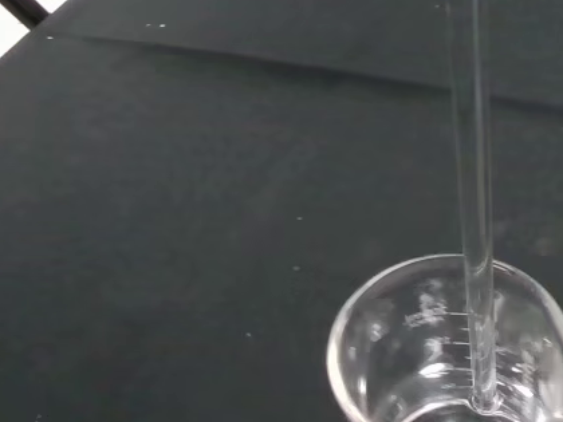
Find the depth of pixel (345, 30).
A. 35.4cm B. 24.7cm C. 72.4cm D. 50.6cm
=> D
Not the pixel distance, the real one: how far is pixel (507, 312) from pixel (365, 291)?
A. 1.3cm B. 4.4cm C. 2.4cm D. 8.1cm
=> B
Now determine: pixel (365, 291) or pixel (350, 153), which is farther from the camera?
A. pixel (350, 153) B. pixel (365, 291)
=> A
